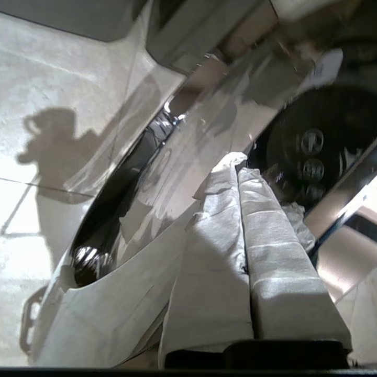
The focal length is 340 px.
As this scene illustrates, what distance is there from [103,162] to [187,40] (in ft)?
1.22

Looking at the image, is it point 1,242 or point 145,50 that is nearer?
point 1,242

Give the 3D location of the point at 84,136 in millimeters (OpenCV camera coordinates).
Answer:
(-262, -134, 878)

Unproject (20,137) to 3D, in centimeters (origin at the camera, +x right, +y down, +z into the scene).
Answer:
(-39.8, -12.1, 82.6)

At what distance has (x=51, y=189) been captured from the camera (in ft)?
2.80

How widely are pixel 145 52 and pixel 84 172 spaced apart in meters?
0.36

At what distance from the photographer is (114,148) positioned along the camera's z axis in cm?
90.5

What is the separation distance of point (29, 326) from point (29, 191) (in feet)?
1.06

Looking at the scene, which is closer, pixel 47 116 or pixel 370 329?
pixel 47 116

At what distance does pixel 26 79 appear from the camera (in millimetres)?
828

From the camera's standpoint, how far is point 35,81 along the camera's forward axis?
835 millimetres

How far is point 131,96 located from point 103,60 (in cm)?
11.2

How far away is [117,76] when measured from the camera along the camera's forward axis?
0.91 meters

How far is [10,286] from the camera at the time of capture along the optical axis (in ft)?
2.71

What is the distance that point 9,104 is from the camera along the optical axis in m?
0.81

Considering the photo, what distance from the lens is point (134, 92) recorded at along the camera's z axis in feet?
3.02
